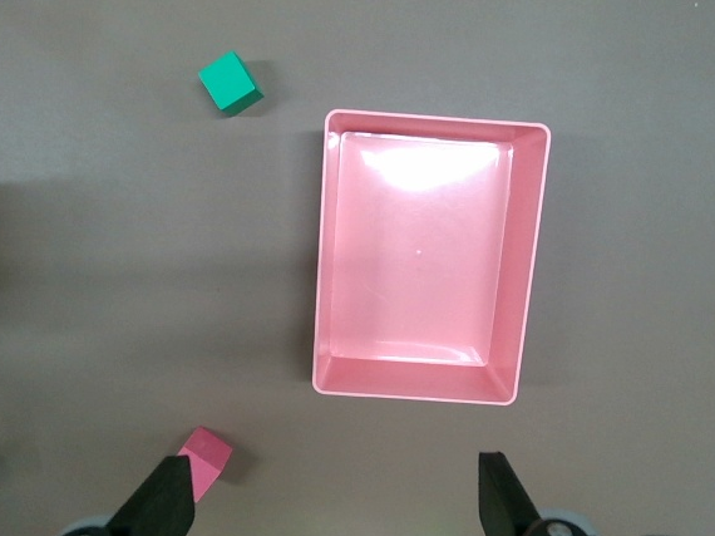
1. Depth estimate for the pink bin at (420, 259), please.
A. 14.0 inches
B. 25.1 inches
B. 25.1 inches
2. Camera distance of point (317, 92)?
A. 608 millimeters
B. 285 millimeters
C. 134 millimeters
A. 608 millimeters
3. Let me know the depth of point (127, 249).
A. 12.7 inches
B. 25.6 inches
B. 25.6 inches
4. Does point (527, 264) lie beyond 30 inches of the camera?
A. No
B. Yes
A. No
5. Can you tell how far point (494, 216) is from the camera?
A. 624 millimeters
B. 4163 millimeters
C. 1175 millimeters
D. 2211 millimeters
A. 624 millimeters
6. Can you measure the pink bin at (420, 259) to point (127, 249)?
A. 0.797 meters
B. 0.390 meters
B. 0.390 meters
